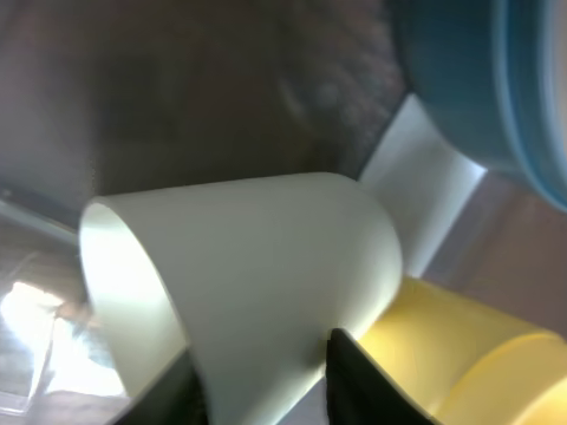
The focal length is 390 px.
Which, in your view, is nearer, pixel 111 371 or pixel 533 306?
pixel 111 371

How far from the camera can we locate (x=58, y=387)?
0.502 feet

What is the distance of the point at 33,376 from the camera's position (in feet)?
0.483

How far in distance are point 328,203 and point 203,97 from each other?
6.4 cm

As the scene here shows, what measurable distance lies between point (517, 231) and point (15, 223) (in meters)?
0.267

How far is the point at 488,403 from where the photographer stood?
104mm

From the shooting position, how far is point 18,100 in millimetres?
118

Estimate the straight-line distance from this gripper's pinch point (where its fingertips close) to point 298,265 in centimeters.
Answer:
2.3

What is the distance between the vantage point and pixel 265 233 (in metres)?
0.096

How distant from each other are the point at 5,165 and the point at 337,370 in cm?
12.2

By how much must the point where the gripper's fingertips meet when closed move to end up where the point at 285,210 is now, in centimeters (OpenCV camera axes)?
(0.6, -3.4, 1.2)

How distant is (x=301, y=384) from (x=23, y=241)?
10.9 centimetres

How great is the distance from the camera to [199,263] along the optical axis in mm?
81

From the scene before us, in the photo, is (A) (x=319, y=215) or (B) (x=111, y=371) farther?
(B) (x=111, y=371)

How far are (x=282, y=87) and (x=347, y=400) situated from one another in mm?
120

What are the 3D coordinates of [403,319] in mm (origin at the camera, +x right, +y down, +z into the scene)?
(42, 38, 138)

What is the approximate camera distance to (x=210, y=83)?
0.142 meters

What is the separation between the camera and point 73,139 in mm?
128

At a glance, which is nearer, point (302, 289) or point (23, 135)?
point (302, 289)

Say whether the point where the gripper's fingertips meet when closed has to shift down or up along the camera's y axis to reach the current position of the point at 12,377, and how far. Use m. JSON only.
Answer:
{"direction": "down", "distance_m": 0.031}

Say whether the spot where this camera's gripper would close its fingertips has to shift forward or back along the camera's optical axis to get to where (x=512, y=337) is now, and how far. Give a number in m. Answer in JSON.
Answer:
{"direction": "forward", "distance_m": 0.024}

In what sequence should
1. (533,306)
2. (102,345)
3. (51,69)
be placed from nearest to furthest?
(51,69)
(102,345)
(533,306)

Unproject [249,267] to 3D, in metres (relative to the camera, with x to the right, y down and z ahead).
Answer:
(-0.008, 0.013, 0.087)

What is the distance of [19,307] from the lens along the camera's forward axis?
13.7 cm

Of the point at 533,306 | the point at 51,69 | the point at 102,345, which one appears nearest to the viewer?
the point at 51,69

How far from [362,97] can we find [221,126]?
0.212 feet

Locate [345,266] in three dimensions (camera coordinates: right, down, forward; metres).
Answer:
(0.017, 0.015, 0.106)
